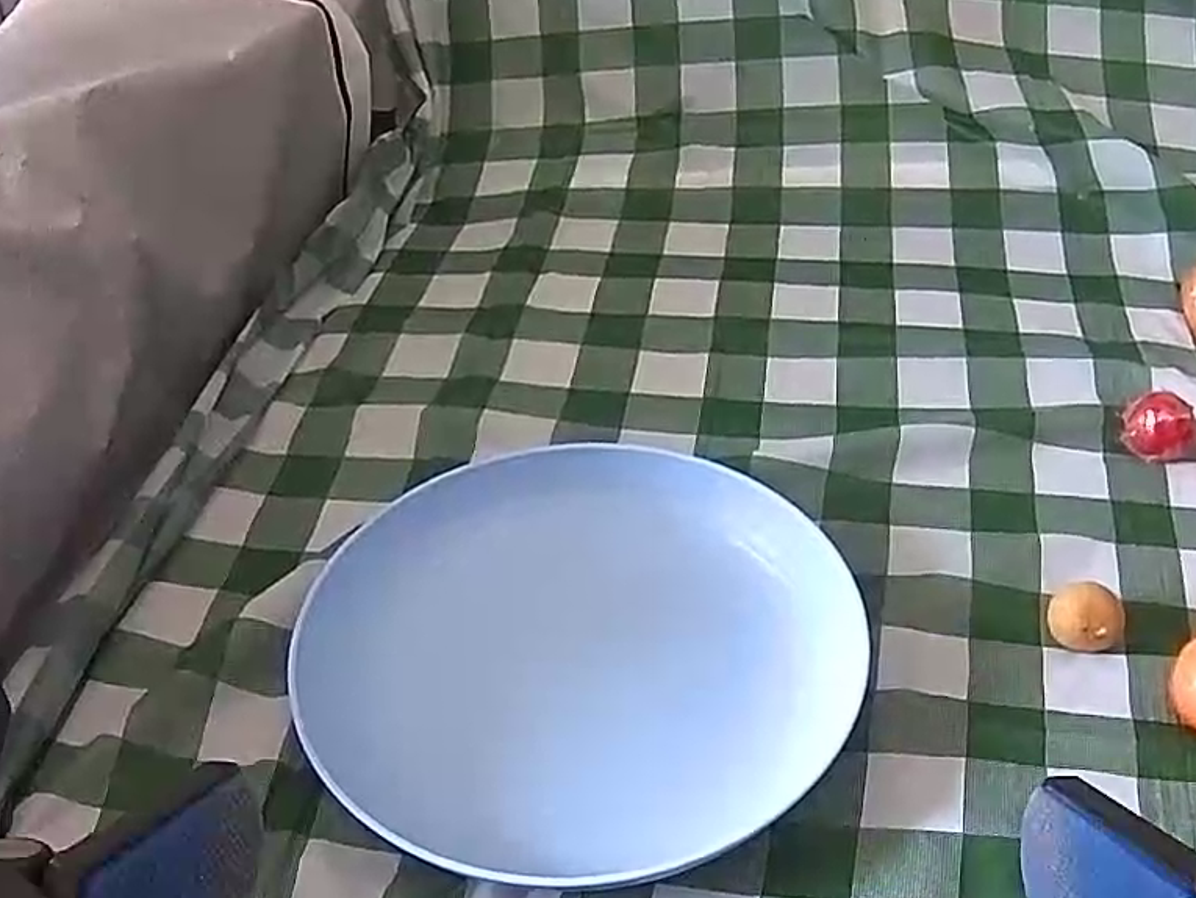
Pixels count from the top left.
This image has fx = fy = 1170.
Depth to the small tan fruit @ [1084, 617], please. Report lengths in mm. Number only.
401
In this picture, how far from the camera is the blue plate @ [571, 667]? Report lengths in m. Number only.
0.411
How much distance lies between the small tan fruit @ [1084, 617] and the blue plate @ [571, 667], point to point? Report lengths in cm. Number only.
18.5
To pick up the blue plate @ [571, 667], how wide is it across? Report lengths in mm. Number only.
198
